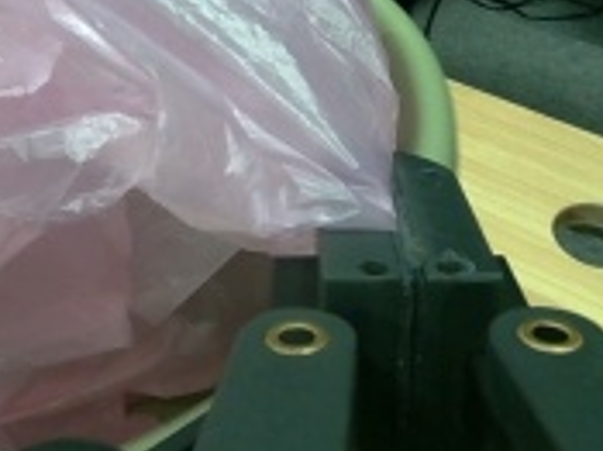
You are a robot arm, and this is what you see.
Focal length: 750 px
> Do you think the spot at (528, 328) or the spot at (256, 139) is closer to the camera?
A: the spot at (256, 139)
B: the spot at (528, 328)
B: the spot at (528, 328)
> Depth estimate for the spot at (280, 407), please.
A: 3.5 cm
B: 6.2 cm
B: 6.2 cm
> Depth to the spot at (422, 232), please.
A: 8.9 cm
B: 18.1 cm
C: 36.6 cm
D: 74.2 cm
A: 8.9 cm
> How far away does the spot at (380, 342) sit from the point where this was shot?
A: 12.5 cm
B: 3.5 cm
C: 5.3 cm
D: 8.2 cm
D: 8.2 cm
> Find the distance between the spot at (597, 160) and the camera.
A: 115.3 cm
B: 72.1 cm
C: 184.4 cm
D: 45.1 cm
D: 45.1 cm
